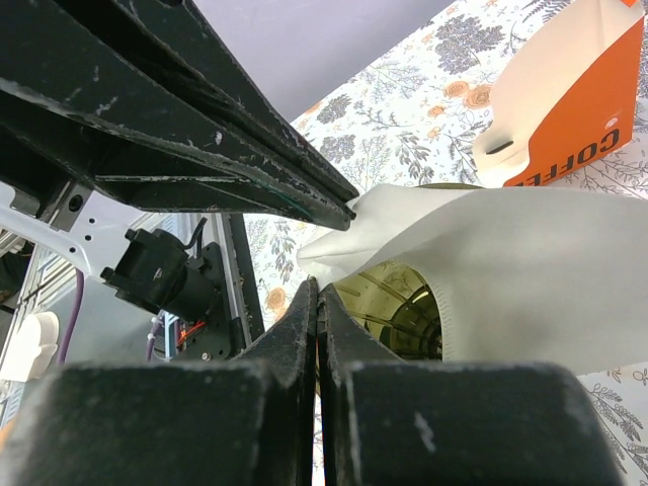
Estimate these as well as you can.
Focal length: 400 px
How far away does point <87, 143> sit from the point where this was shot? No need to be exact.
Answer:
roughly 11 cm
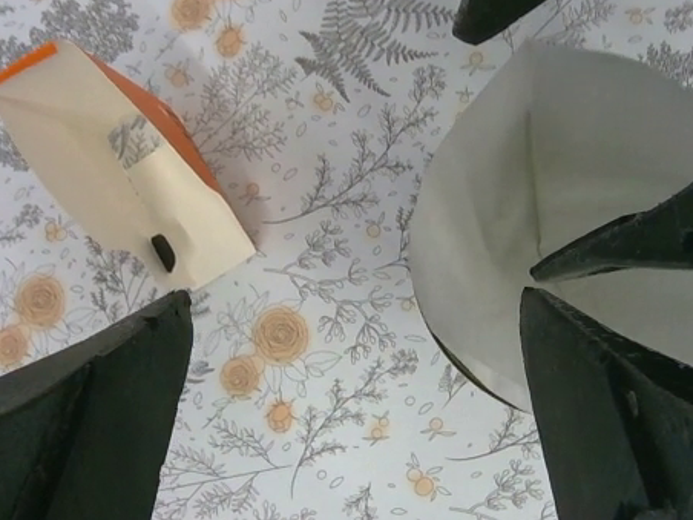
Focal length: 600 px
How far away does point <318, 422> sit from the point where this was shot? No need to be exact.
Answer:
roughly 42 cm
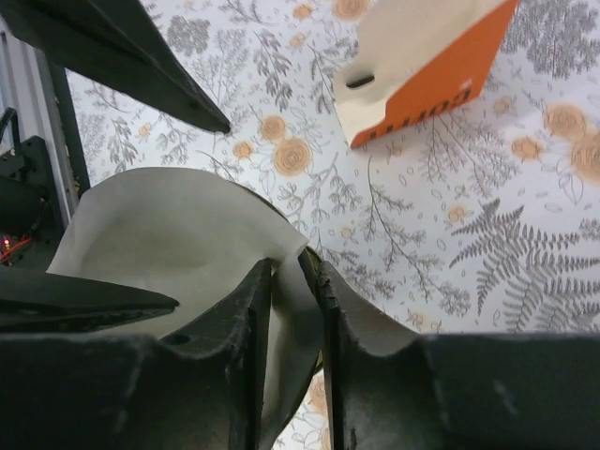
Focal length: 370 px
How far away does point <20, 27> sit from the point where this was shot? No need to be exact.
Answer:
roughly 11 cm
